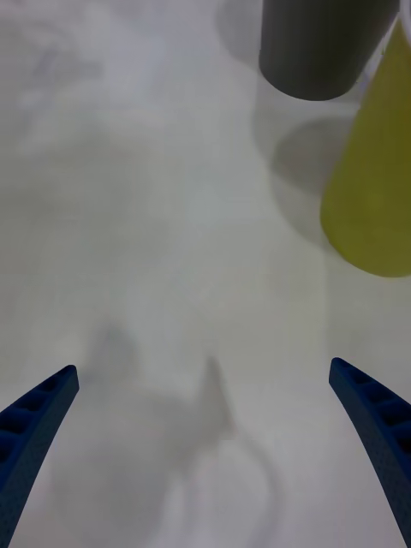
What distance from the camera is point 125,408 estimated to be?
0.327 m

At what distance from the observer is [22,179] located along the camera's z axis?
42.0 cm

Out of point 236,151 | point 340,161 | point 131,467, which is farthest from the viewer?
point 236,151

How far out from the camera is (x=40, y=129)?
1.473 feet

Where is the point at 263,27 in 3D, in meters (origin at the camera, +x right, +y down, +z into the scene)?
(0.084, -0.342, 0.457)

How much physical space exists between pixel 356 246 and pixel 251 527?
0.292 metres

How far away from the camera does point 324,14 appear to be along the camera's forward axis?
0.380 m

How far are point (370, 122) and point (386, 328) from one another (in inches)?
8.55

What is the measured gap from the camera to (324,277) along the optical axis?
0.386 metres

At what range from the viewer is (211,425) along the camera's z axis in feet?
1.069

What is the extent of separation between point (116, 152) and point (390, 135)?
1.054ft

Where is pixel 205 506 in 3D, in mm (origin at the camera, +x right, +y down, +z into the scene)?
(4, 208, 301)

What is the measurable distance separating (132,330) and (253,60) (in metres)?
0.448

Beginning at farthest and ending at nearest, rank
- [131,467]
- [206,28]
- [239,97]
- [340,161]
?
[206,28], [239,97], [340,161], [131,467]

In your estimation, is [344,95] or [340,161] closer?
[340,161]

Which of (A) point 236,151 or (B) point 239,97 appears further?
(B) point 239,97

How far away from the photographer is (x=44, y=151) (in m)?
0.435

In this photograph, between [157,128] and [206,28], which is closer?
[157,128]

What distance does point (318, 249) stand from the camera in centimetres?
39.9

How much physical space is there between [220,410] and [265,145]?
34.0 cm

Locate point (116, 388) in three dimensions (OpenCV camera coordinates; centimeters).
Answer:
(-8.4, 11.1, 33.4)

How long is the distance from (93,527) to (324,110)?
1.850ft

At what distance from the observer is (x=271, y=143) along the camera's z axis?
1.493 ft
